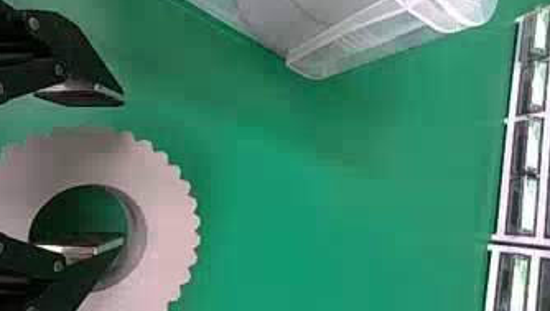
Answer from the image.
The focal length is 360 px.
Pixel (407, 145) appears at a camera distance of 0.369 m.
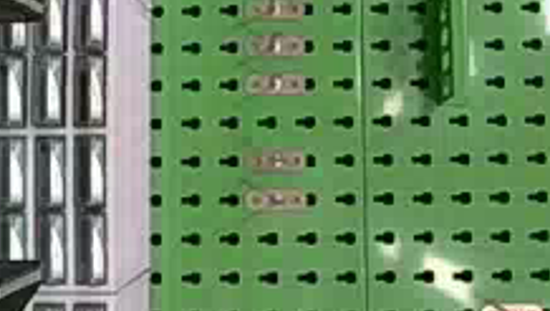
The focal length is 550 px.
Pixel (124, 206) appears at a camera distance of 0.603 m.
